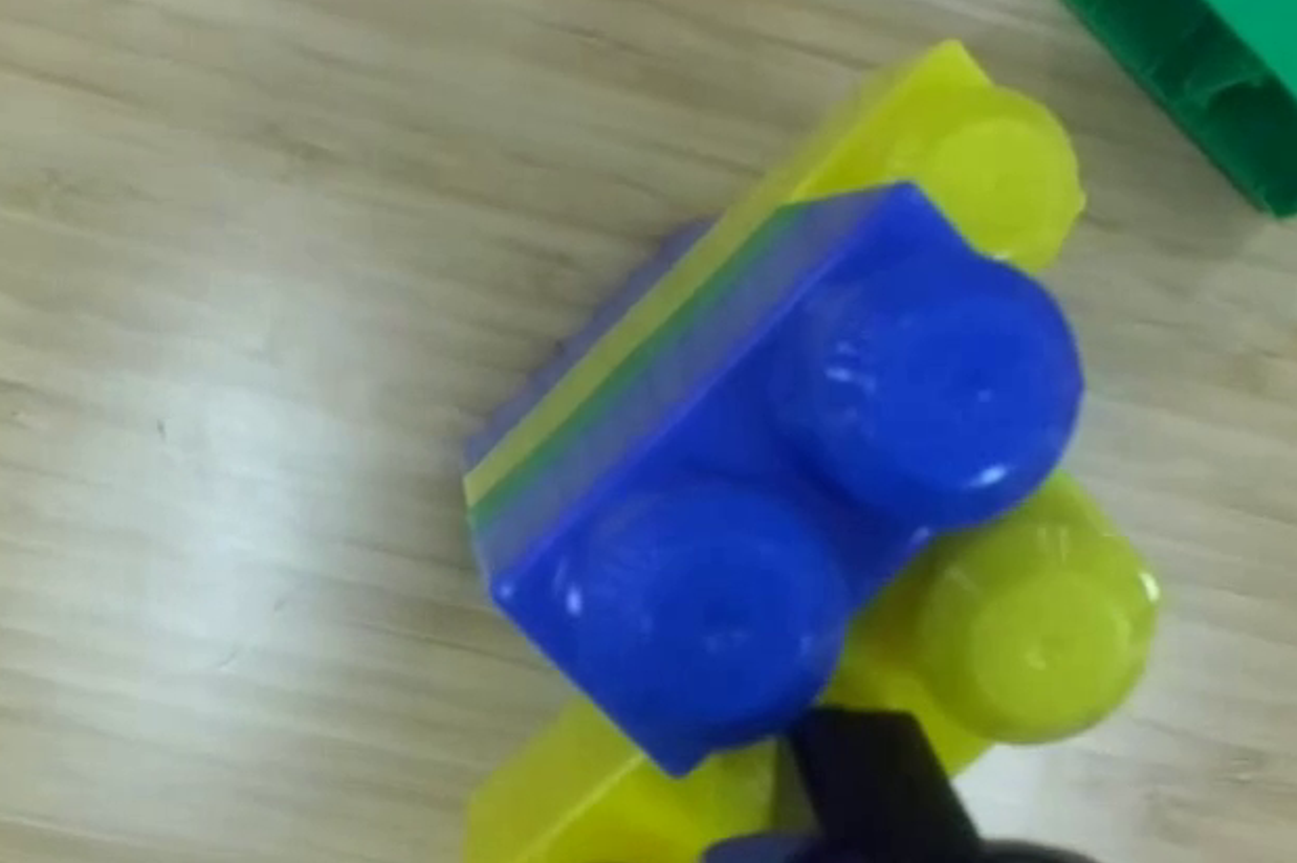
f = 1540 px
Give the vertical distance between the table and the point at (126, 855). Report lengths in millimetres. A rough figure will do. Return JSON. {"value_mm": 0}
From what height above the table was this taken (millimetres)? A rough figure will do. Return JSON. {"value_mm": 288}
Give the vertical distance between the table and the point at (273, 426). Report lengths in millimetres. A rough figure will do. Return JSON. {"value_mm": 0}
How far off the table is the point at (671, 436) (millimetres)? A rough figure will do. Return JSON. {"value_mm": 128}
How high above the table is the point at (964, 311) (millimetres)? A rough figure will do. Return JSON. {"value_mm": 140}
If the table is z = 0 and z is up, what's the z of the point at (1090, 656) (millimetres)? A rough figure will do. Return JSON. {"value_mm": 130}
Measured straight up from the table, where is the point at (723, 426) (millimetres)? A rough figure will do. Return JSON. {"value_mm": 128}
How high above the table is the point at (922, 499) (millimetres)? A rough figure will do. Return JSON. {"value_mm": 139}
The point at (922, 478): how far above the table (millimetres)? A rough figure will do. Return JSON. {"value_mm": 140}
